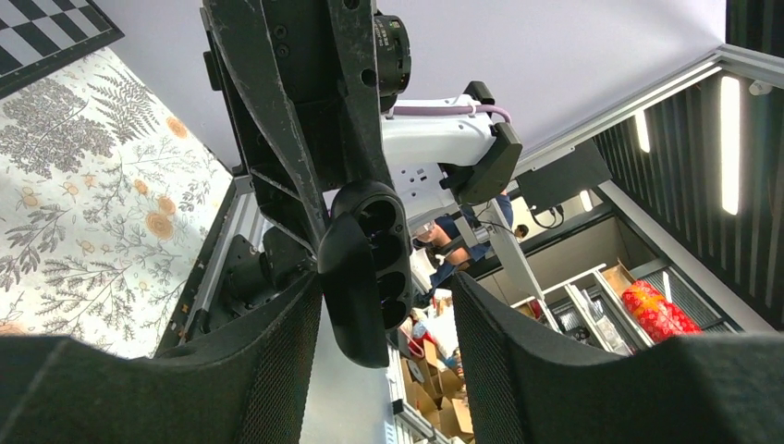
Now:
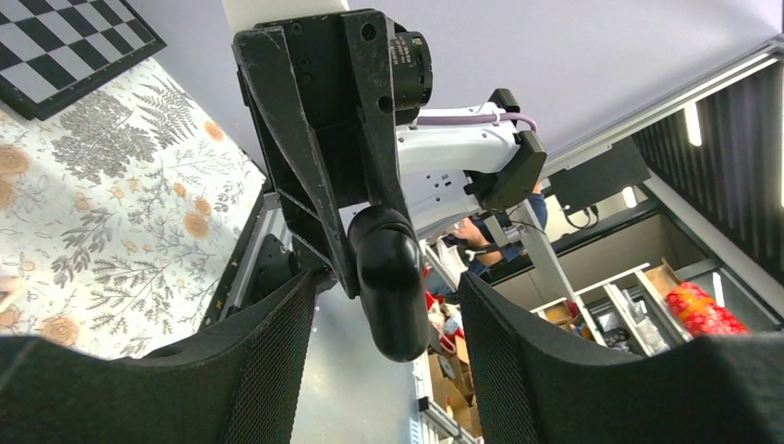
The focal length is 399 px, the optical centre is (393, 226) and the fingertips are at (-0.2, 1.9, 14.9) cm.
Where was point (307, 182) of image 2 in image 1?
[285, 157]
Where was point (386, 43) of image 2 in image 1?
[370, 14]
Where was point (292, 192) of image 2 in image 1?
[267, 172]
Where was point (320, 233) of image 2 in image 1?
[299, 215]
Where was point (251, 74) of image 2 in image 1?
[222, 38]
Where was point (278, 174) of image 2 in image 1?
[252, 153]
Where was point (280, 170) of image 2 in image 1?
[254, 149]
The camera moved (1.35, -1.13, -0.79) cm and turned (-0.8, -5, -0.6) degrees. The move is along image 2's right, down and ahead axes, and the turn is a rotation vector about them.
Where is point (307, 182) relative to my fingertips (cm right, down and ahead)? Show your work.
Match in image 1: (285, 157)
Lens distortion: small
With the camera's turn undone = (285, 157) rotated by (0.8, 5, 0.6) degrees = (322, 152)
Disparity in y = 152 - 182 = -30 px
Pixels from centre = 152 - 226 = -74 px
Depth = (focal length × move down - pixels from centre × move ahead) / disparity = (399 × (-1.13) - (-74) × (-0.79)) / (-30) = (-450.87 - 58.46) / (-30) = -509.33 / (-30) = 17.0 cm
Right of the camera = (x - centre x) × depth / focal length = (307 - 393) × 17.0 / 399 = -3.7 cm
Down from the camera = (y - centre y) × depth / focal length = (182 - 226) × 17.0 / 399 = -1.9 cm
Offset = (right, down, depth) - fingertips = (-3.7, -1.9, 17.0) - (-0.2, 1.9, 14.9) = (-3.5, -3.8, 2.1) cm
Would closing now pinch that exact spot? no
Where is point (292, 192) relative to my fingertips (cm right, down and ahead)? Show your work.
Match in image 1: (267, 172)
Lens distortion: small
With the camera's turn undone = (267, 172) rotated by (0.8, 5, 0.6) degrees = (305, 167)
Disparity in y = 167 - 192 = -25 px
Pixels from centre = 167 - 226 = -59 px
Depth = (focal length × move down - pixels from centre × move ahead) / disparity = (399 × (-1.13) - (-59) × (-0.79)) / (-25) = (-450.87 - 46.61) / (-25) = -497.48 / (-25) = 19.9 cm
Right of the camera = (x - centre x) × depth / focal length = (292 - 393) × 19.9 / 399 = -5.0 cm
Down from the camera = (y - centre y) × depth / focal length = (192 - 226) × 19.9 / 399 = -1.7 cm
Offset = (right, down, depth) - fingertips = (-5.0, -1.7, 19.9) - (-0.2, 1.9, 14.9) = (-4.8, -3.6, 5.0) cm
Would closing now pinch that exact spot? no
